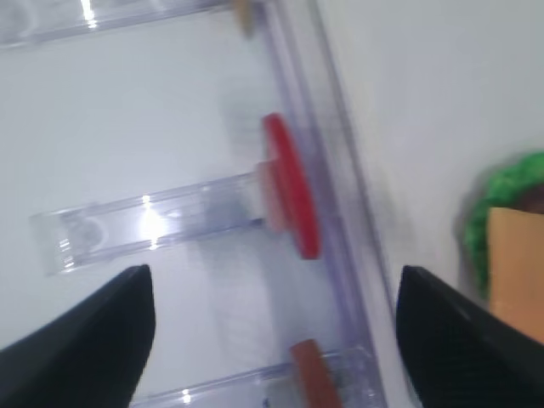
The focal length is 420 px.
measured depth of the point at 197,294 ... 26.8 centimeters
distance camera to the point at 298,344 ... 27.4 centimeters
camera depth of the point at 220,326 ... 27.1 centimeters
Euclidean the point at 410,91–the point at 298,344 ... 18.4 centimeters
